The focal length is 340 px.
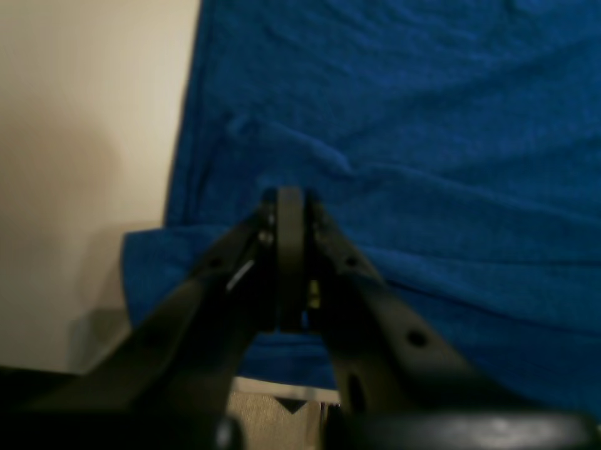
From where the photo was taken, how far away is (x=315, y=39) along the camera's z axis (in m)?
0.212

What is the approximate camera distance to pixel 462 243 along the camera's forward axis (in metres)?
0.215

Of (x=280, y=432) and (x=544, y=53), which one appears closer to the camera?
(x=544, y=53)

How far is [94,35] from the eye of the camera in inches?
8.03

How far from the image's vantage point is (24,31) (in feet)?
0.664

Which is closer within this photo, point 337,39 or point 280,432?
point 337,39

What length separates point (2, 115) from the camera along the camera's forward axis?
0.199m

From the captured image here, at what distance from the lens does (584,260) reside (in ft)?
0.715

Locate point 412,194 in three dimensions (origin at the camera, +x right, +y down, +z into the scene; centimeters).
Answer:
(6.9, -1.9, 21.3)

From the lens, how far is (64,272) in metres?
0.198

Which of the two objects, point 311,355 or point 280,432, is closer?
point 311,355

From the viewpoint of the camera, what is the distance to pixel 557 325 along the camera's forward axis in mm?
210

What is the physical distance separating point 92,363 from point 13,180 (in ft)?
0.396

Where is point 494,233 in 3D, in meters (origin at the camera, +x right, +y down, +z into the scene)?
(0.121, 0.005, 0.216)

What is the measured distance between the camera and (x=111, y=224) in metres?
0.200

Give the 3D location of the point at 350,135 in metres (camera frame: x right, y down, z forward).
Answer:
(0.030, -0.055, 0.211)

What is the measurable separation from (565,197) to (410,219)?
101mm

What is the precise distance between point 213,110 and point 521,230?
205 millimetres

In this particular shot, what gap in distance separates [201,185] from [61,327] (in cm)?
11.9

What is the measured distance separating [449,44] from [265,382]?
0.789ft

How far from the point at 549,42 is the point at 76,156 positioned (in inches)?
12.19
